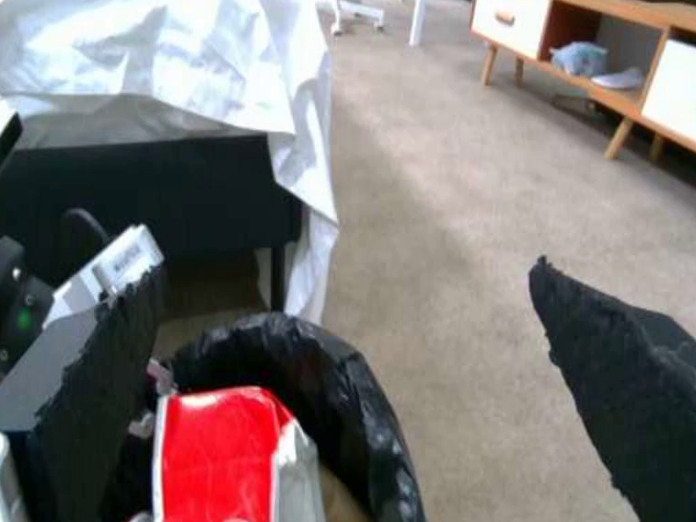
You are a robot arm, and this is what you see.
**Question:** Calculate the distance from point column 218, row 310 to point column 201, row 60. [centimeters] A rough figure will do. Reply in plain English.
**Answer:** My estimate is 39 centimeters.

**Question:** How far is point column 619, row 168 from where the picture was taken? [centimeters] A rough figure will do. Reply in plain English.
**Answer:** I'd say 167 centimeters.

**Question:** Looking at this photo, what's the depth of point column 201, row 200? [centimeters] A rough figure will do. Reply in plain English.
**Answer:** Depth: 66 centimeters.

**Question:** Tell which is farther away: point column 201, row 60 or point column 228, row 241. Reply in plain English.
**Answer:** Point column 228, row 241 is more distant.

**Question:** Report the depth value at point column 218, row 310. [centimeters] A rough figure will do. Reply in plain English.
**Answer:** Depth: 86 centimeters.

